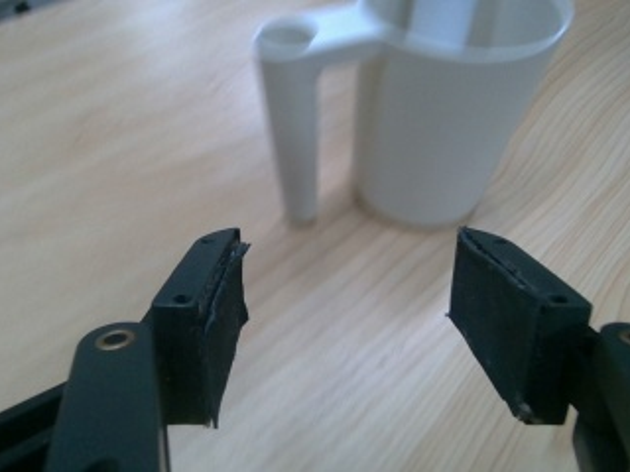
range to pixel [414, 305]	19 cm
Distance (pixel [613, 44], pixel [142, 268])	36 cm
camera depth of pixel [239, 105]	28 cm
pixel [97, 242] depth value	21 cm
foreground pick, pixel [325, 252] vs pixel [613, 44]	pixel [325, 252]
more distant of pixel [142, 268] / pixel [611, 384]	pixel [142, 268]
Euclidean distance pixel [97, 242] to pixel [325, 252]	11 cm
